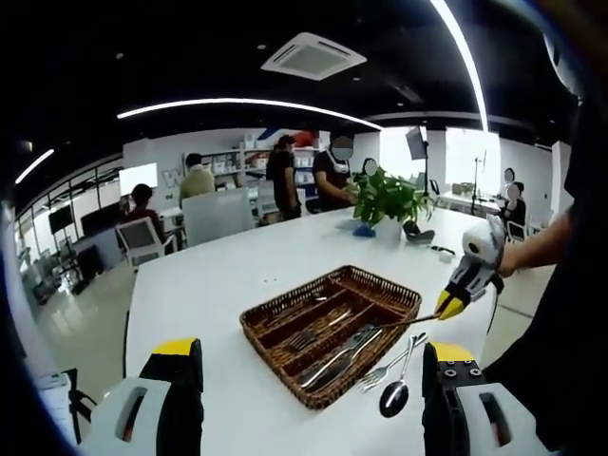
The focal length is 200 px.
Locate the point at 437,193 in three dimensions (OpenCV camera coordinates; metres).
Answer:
(2.124, -0.910, 2.931)

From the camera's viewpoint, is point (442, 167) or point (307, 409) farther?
point (442, 167)

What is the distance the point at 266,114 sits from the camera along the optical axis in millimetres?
4122

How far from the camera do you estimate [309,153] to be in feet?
17.11

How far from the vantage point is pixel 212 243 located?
0.95 meters

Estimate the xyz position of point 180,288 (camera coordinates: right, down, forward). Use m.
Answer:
(-0.457, 0.145, 0.561)

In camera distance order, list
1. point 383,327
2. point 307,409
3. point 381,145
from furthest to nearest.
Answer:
point 381,145 > point 383,327 > point 307,409

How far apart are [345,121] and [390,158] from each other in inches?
67.98

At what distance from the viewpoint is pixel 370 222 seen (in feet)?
2.85

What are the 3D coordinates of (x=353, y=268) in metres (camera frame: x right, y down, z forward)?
(0.113, 0.066, 0.577)

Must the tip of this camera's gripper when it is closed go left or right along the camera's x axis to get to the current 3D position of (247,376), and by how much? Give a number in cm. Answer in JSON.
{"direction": "left", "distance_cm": 12.1}

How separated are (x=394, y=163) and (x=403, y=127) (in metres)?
1.15

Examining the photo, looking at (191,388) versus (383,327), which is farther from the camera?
(383,327)

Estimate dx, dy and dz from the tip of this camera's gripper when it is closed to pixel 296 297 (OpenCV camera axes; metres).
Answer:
(-0.043, 0.080, 0.367)

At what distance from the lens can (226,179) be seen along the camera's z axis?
4.12 meters

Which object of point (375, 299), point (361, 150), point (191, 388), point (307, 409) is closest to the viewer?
point (191, 388)

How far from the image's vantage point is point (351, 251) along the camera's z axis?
80.7 centimetres

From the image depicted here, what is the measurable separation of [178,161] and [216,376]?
4795 mm

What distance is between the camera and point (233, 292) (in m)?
0.56

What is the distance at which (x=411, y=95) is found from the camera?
2.85 m

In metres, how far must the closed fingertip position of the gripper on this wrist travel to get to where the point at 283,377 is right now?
0.22

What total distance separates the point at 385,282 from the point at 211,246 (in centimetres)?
82.2

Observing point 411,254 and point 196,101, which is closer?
point 411,254

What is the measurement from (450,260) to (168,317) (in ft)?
3.19

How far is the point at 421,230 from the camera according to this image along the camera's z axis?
3.396 ft

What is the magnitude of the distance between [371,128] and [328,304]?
6275 mm

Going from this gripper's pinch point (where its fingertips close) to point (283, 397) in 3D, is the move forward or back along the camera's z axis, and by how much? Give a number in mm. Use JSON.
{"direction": "forward", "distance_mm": 135}
